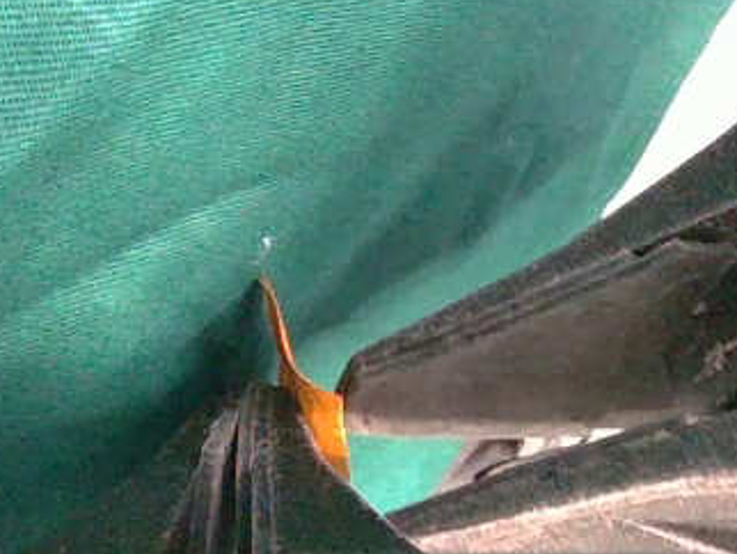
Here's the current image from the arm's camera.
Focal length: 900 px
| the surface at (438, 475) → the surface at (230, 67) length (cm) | 17.8 |
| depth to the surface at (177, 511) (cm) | 8.8 |
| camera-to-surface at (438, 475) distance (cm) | 25.6 |
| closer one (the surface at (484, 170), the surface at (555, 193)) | surface at (484, 170) |
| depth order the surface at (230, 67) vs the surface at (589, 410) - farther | surface at (589, 410) |
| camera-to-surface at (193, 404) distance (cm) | 13.4 |
